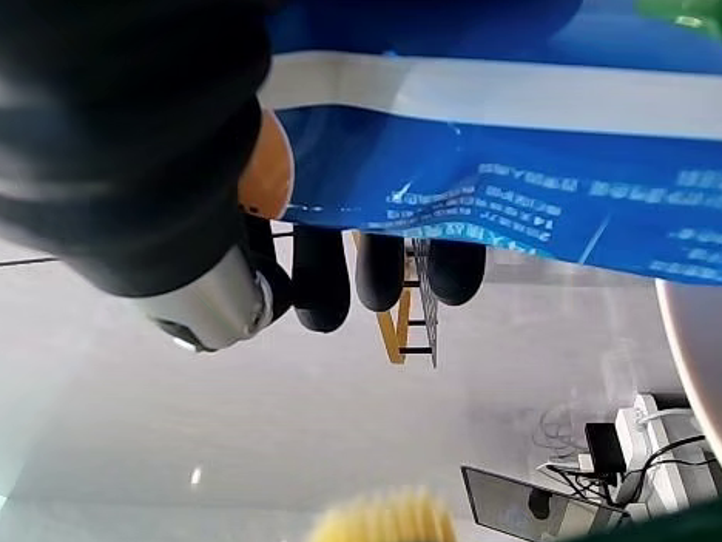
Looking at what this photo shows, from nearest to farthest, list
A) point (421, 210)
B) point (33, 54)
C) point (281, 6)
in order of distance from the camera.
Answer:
1. point (33, 54)
2. point (281, 6)
3. point (421, 210)

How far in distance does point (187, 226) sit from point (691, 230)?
3.35 inches

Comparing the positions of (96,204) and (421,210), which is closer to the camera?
(96,204)

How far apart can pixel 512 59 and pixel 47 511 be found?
193.6cm

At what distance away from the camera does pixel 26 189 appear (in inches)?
2.42

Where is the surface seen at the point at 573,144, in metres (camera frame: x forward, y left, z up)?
(0.090, -0.039, 0.023)

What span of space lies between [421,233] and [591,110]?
0.040 m

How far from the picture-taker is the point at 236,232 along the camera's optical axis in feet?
0.284

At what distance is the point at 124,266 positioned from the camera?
74 millimetres

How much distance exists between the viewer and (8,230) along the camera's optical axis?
0.223ft

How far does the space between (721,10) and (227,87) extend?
0.232ft

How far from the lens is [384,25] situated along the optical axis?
0.273ft

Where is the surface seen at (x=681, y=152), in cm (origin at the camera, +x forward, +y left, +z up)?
(8.2, -5.4, 2.0)

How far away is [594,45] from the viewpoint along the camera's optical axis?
0.275 feet

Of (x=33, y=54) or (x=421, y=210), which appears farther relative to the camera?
(x=421, y=210)

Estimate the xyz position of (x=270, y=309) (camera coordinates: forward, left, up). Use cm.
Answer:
(11.3, 2.1, -0.9)

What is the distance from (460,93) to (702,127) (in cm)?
4.0

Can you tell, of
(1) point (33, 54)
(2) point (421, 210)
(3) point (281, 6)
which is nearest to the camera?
(1) point (33, 54)

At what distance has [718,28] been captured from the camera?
0.069 m

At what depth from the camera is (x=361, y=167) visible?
0.092 m

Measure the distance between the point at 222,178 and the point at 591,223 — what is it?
7.2 cm

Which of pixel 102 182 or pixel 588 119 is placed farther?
pixel 588 119

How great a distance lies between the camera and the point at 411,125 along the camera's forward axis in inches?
3.78
